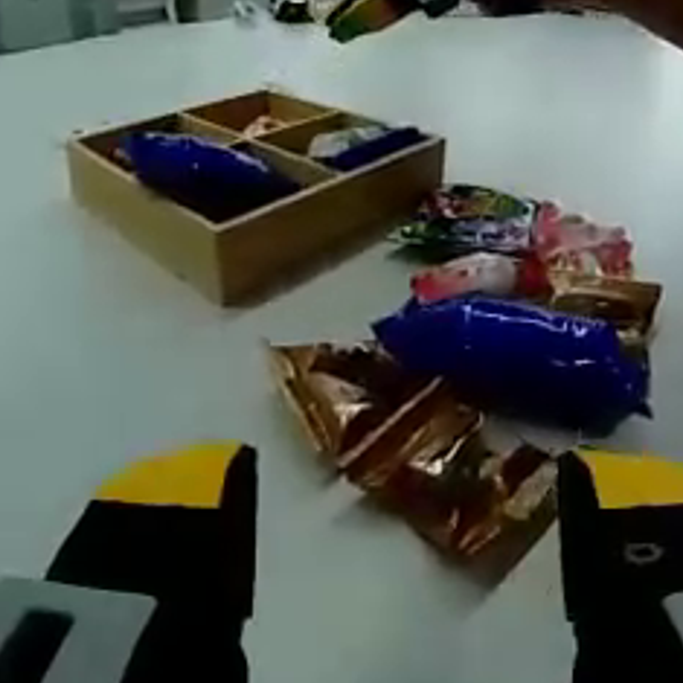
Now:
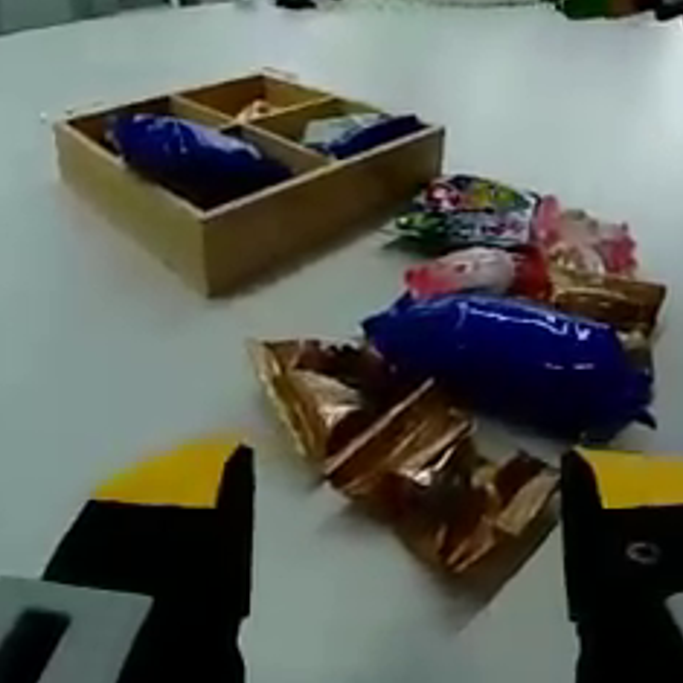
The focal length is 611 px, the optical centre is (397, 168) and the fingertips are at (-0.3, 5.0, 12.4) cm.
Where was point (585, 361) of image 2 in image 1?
[586, 358]
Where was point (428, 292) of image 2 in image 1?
[433, 296]
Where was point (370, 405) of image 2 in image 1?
[381, 403]
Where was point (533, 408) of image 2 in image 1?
[537, 402]
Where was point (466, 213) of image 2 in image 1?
[468, 221]
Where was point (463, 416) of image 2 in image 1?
[471, 412]
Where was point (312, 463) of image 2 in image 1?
[328, 459]
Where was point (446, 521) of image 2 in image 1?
[457, 507]
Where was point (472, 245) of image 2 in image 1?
[474, 251]
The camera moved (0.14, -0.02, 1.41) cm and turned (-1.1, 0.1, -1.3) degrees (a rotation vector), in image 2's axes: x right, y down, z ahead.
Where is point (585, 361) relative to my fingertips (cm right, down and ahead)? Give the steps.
Match in image 1: (586, 358)
Lens distortion: large, but it has little effect on this depth
Without the rotation = (586, 358) rotated by (1.1, -0.1, 1.3) degrees = (580, 349)
Disparity in y = 349 - 361 = -12 px
Pixels from centre = 349 - 168 = 181 px
Depth = (focal length * move down - pixels from centre * move ahead) / disparity = (611 * (-0.02) - 181 * 1.41) / (-12) = (-12.22 - 255.21) / (-12) = -267.43 / (-12) = 22.3 cm
Right of the camera ~ 7.3 cm
Down from the camera ~ 7.6 cm
Offset = (right, down, depth) - fingertips = (7.3, 7.6, 22.3) - (-0.3, 5.0, 12.4) = (7.6, 2.6, 9.9) cm
Would closing now pinch that exact spot? no
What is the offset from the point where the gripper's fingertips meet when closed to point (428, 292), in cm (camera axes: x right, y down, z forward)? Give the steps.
Match in image 1: (433, 296)
Lens distortion: small
Without the rotation = (433, 296) rotated by (1.1, -0.1, 1.3) degrees = (429, 285)
Disparity in y = 285 - 292 = -7 px, too small to triangulate
Depth by eye ~ 29.0 cm
Right of the camera = (x - centre x) * depth / focal length = (428 - 397) * 29.0 / 611 = 1.5 cm
Down from the camera = (y - centre y) * depth / focal length = (292 - 168) * 29.0 / 611 = 5.9 cm
Offset = (right, down, depth) - fingertips = (1.5, 5.9, 29.0) - (-0.3, 5.0, 12.4) = (1.8, 0.9, 16.6) cm
Would closing now pinch that exact spot? no
